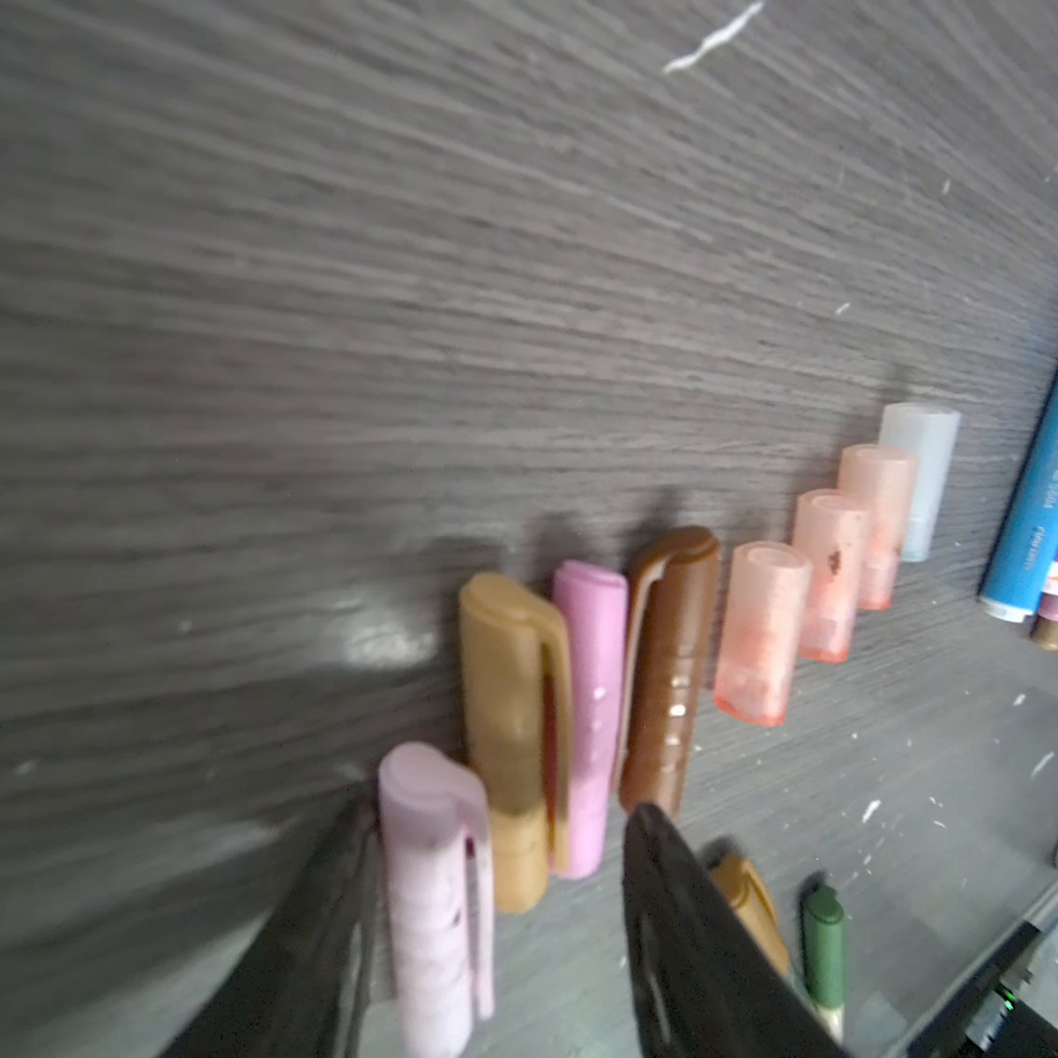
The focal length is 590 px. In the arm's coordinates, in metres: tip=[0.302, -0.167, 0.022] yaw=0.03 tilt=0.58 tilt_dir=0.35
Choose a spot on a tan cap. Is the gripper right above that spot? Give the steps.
Tan cap: at (508, 713)
Going straight down, the gripper lands at: (485, 839)
Gap right in the picture ≈ 0.005 m
Gap up in the picture ≈ 0.020 m
Picture right, in the arm's axes = (cos(yaw), sin(yaw)) = (cos(0.03), sin(0.03)) = (1.000, 0.030)
Picture up, in the arm's axes = (-sin(yaw), cos(yaw)) = (-0.030, 1.000)
Move = gap right · picture right + gap up · picture up = 0.005 · (1.000, 0.030) + 0.020 · (-0.030, 1.000) = (0.004, 0.020) m
New position = tip + move = (0.302, -0.167) + (0.004, 0.020) = (0.306, -0.147) m
Length of the move = √(0.004² + 0.020²) = 0.02040 m
Lined up (within 0.02 m)? 0.02040 ≥ 0.02, so no
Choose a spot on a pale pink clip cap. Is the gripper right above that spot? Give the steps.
Pale pink clip cap: at (434, 897)
Going straight down, the gripper lands at: (485, 839)
Gap right in the picture ≈ -0.009 m
Gap up in the picture ≈ -0.007 m
Picture right, in the arm's axes = (cos(yaw), sin(yaw)) = (cos(0.03), sin(0.03)) = (1.000, 0.030)
Picture up, in the arm's axes = (-sin(yaw), cos(yaw)) = (-0.030, 1.000)
Move = gap right · picture right + gap up · picture up = -0.009 · (1.000, 0.030) + (-0.007) · (-0.030, 1.000) = (-0.009, -0.007) m
New position = tip + move = (0.302, -0.167) + (-0.009, -0.007) = (0.293, -0.174) m
Length of the move = √((-0.009)² + (-0.007)²) = 0.011 m
Lined up (within 0.02 m)? 0.011 < 0.02, so yes
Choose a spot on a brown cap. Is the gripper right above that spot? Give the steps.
Brown cap: at (666, 659)
Going straight down, the gripper lands at: (485, 839)
Gap right in the picture ≈ 0.041 m
Gap up in the picture ≈ 0.017 m
Picture right, in the arm's axes = (cos(yaw), sin(yaw)) = (cos(0.03), sin(0.03)) = (1.000, 0.030)
Picture up, in the arm's axes = (-sin(yaw), cos(yaw)) = (-0.030, 1.000)
Move = gap right · picture right + gap up · picture up = 0.041 · (1.000, 0.030) + 0.017 · (-0.030, 1.000) = (0.040, 0.018) m
New position = tip + move = (0.302, -0.167) + (0.040, 0.018) = (0.342, -0.149) m
Length of the move = √(0.040² + 0.018²) = 0.044 m
Lined up (within 0.02 m)? 0.044 ≥ 0.02, so no
